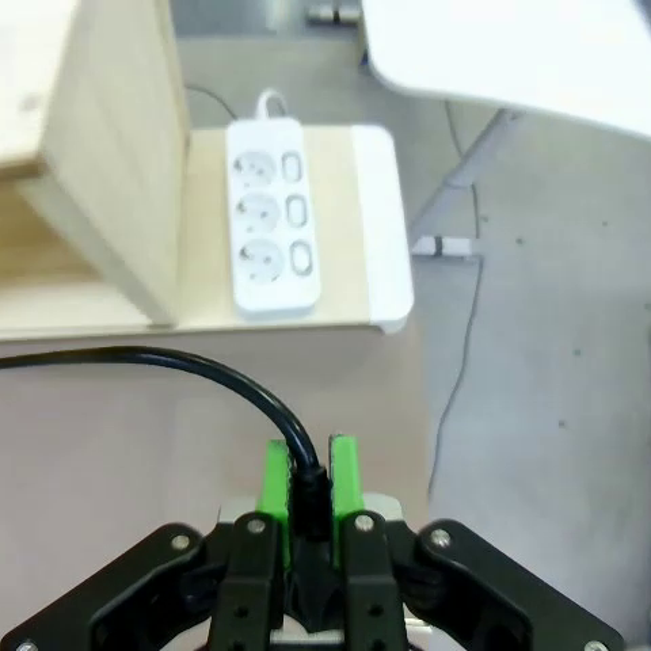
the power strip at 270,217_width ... 70 millimetres.
